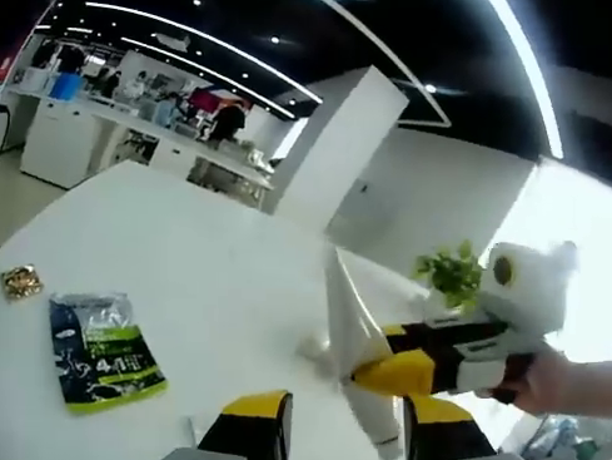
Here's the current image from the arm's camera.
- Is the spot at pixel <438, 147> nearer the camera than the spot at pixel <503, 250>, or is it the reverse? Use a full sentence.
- Looking at the spot at pixel <438, 147> and the spot at pixel <503, 250>, what sits nearer the lens is the spot at pixel <503, 250>.
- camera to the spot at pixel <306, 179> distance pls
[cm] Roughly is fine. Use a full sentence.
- Measured from the camera, the spot at pixel <306, 179> is 278 cm away.
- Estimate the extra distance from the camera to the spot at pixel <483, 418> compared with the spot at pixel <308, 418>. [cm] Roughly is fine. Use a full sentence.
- Along the depth axis, the spot at pixel <483, 418> lies beyond the spot at pixel <308, 418> by 13 cm.
